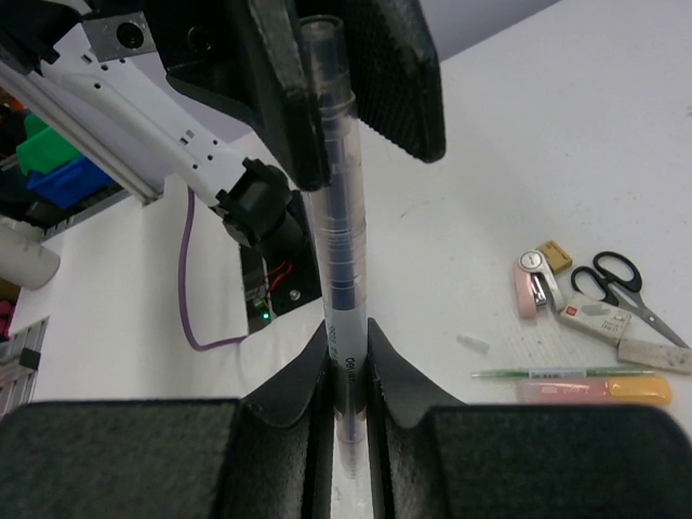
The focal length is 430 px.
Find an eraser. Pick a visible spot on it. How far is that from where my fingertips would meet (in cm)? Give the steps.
Where the fingertips would meet: at (350, 317), depth ≈ 14.9 cm
Eraser: at (599, 319), depth ≈ 38.7 cm
Ahead = object depth - fingertip depth = 38.7 - 14.9 = 23.8 cm
Right of the fingertips ≈ 22.6 cm
Down from the fingertips ≈ 3.1 cm
Distance = sqrt(ahead^2 + right^2 + down^2) = sqrt(23.8^2 + 22.6^2 + 3.1^2) = 33.0 cm
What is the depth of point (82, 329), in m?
0.679
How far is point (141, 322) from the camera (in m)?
0.634
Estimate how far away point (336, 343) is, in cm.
10.7
